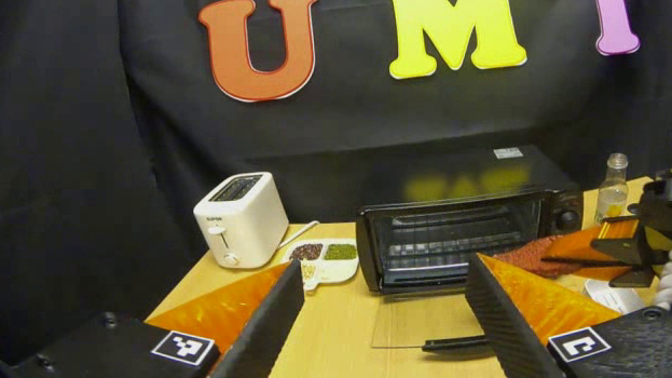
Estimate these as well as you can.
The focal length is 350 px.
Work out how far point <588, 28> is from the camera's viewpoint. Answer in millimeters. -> Estimated at 565 mm.
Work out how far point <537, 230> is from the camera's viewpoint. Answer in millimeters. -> Estimated at 436 mm.
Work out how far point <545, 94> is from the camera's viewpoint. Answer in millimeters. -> Estimated at 659 mm.
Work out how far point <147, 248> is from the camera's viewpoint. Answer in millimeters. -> Estimated at 825 mm.
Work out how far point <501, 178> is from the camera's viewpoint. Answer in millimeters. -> Estimated at 457 mm.
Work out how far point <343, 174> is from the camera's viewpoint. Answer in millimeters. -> Estimated at 808 mm.
